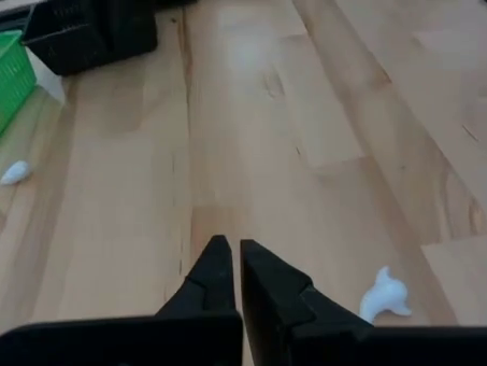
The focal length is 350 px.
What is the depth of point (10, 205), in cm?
29.9
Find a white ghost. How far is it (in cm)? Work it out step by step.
Position in the image: (385, 297)
Edges: (362, 297), (407, 289)
Apparent size = √((407 - 362)² + (297 - 289)²) = 46 px
Physical size ≈ 2.3 cm
Distance = focal length · physical size / apparent size = 350 · 2.3 / 46 = 17.5 cm
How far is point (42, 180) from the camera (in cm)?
31.0
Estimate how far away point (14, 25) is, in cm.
50.2
